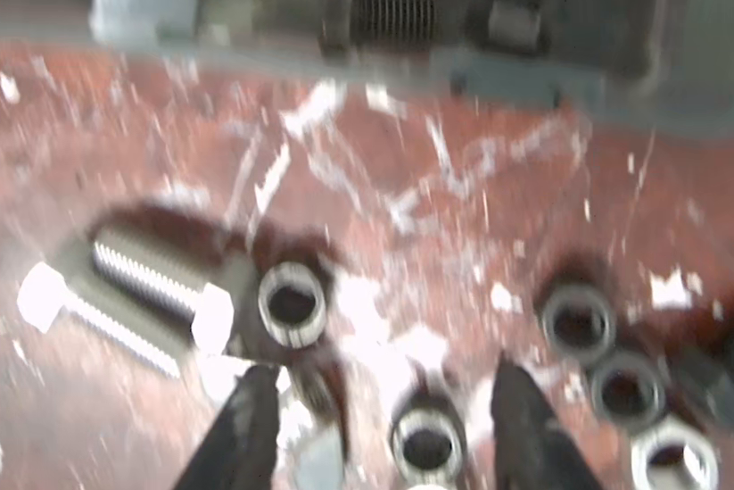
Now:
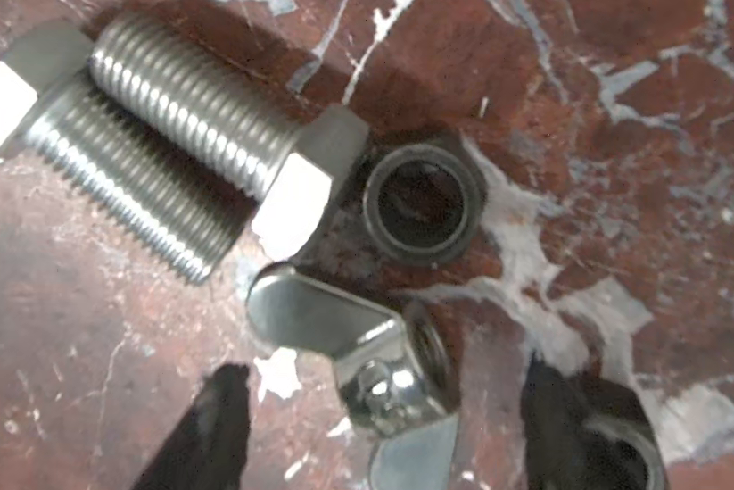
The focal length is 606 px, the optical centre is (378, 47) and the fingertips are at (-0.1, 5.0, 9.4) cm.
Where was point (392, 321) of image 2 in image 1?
[289, 378]
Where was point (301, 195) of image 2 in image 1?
[217, 310]
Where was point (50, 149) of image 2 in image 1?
[76, 313]
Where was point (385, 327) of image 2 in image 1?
[286, 383]
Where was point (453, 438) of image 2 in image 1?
[342, 445]
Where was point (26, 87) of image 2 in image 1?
[58, 276]
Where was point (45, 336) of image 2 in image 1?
[83, 434]
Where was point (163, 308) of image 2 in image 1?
[155, 399]
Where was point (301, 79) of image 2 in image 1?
[220, 236]
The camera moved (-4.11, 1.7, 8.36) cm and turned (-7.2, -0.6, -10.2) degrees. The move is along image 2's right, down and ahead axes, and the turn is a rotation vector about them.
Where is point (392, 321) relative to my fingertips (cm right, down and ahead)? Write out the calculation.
Same point in image 1: (289, 378)
Lens distortion: small
With the camera's turn undone = (289, 378) rotated by (7.2, 0.6, 10.2) degrees = (253, 266)
Parallax in x = 253 - 392 = -139 px
Pixels from centre = 253 - 378 = -125 px
Depth = (focal length · move right - pixels from centre · move ahead) / parallax = (606 · (-4.11) - (-125) · 8.36) / (-139) = (-2490.66 - (-1045)) / (-139) = -1445.66 / (-139) = 10.4 cm
Right of the camera ≈ 0.2 cm
Down from the camera ≈ 4.4 cm
Offset = (right, down, depth) - fingertips = (0.2, 4.4, 10.4) - (-0.1, 5.0, 9.4) = (0.3, -0.6, 1.0) cm
Between the fingers? maybe
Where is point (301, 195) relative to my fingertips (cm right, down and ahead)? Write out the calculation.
Same point in image 1: (217, 310)
Lens distortion: small
With the camera's turn undone = (217, 310) rotated by (7.2, 0.6, 10.2) degrees = (195, 193)
Parallax in x = 195 - 301 = -106 px
Pixels from centre = 195 - 378 = -183 px
Depth = (focal length · move right - pixels from centre · move ahead) / parallax = (606 · (-4.11) - (-183) · 8.36) / (-106) = (-2490.66 - (-1529.88)) / (-106) = -960.78 / (-106) = 9.1 cm
Right of the camera = (x - centre x) · depth / focal length = (301 - 378) · 9.1 / 606 = -1.2 cm
Down from the camera = (y - centre y) · depth / focal length = (195 - 47) · 9.1 / 606 = 2.2 cm
Offset = (right, down, depth) - fingertips = (-1.2, 2.2, 9.1) - (-0.1, 5.0, 9.4) = (-1.1, -2.8, -0.3) cm
Between the fingers? no
